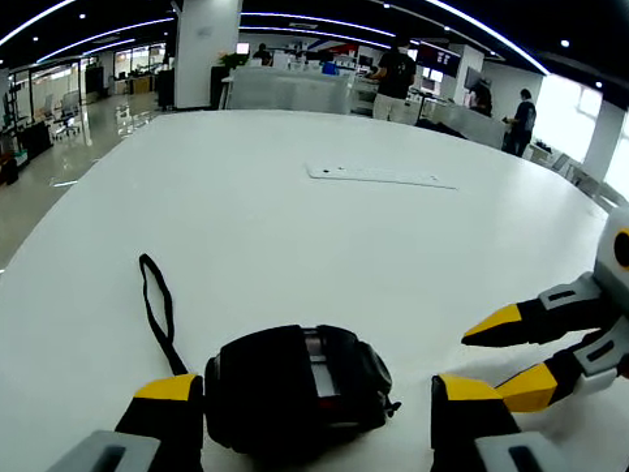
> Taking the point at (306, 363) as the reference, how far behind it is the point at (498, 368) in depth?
83 millimeters
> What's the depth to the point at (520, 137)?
3114 millimeters
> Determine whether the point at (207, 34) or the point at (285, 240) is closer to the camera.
the point at (285, 240)
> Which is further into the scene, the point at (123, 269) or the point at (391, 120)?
the point at (391, 120)
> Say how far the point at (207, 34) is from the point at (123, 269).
5464 millimeters
